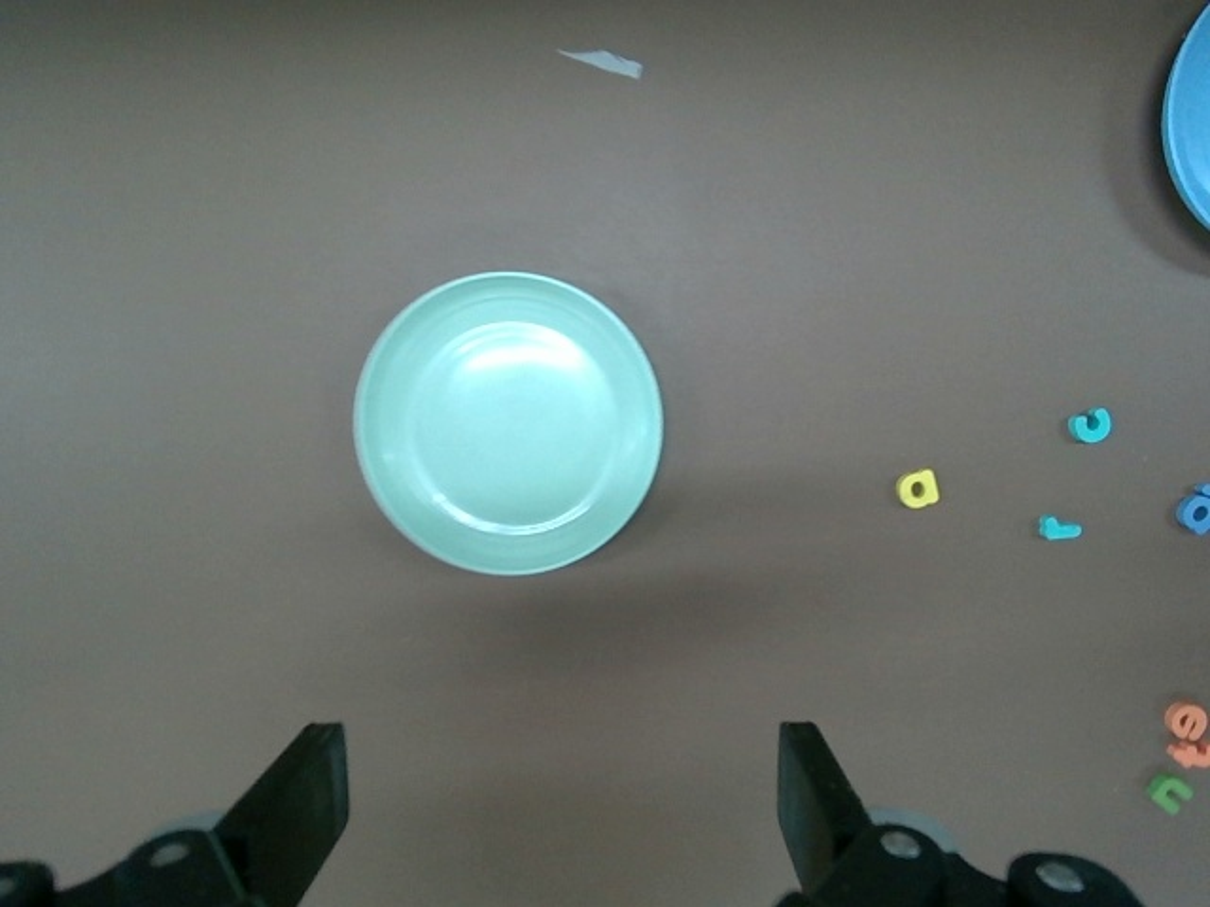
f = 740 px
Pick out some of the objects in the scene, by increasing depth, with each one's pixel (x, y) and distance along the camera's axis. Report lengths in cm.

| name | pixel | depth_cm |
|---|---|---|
| white tape piece | [604, 59] | 47.6 |
| mint green plate | [505, 422] | 49.5 |
| blue plastic letter | [1091, 426] | 50.3 |
| blue plastic letter | [1050, 528] | 50.9 |
| yellow plastic letter | [919, 488] | 51.0 |

